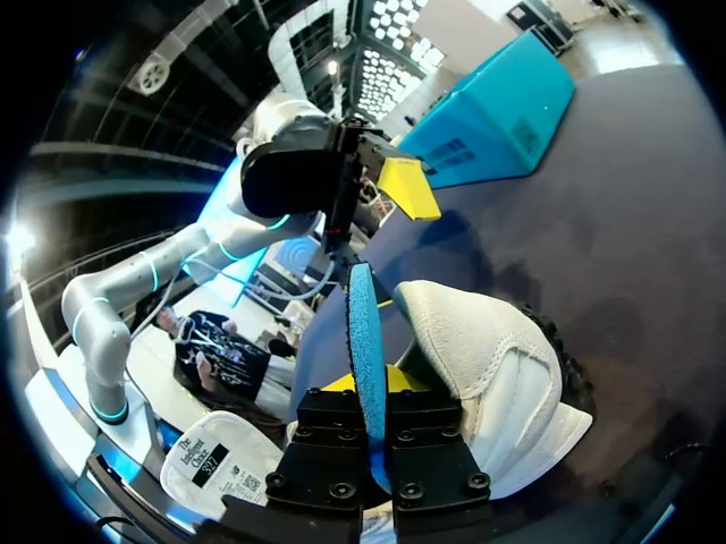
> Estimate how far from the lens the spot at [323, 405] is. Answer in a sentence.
The spot at [323, 405] has a depth from the camera of 3.0 in.
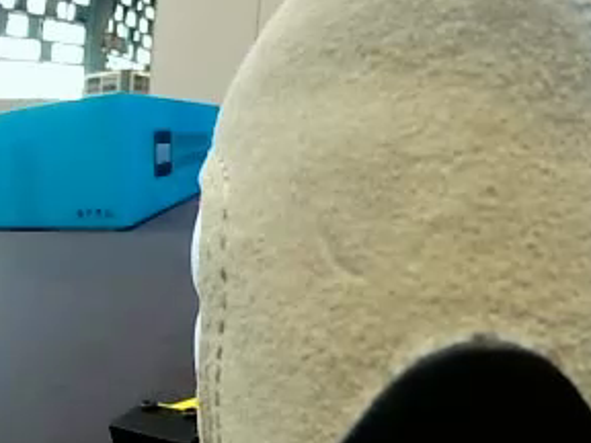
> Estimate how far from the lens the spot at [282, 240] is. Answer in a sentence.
The spot at [282, 240] has a depth from the camera of 2.5 in.
